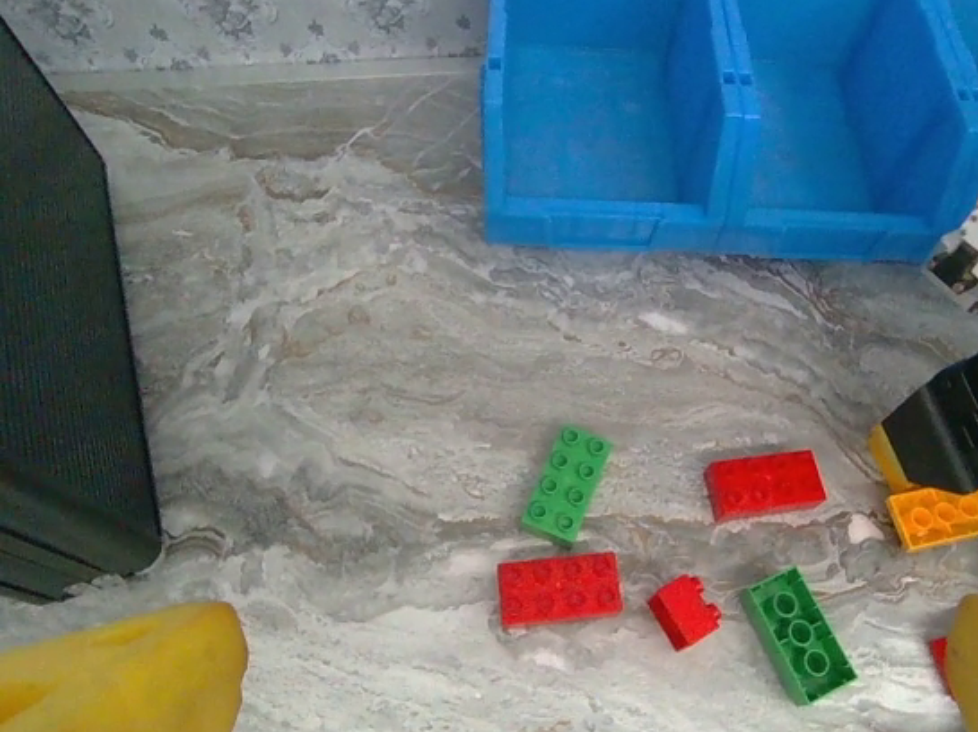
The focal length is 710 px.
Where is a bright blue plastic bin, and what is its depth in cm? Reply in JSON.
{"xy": [612, 104], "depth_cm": 56.1}
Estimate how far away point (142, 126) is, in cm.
51.3
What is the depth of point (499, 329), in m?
0.463
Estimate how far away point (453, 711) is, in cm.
35.7
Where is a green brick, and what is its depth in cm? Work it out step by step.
Pixel: (786, 619)
Endpoints: (767, 651), (826, 621)
Span in pixels = sqrt((826 - 767)**2 + (651 - 621)**2) = 66 px
True span ~ 3.6 cm
Distance = focal length * true span / span in pixels = 710 * 3.6 / 66 = 38.7 cm
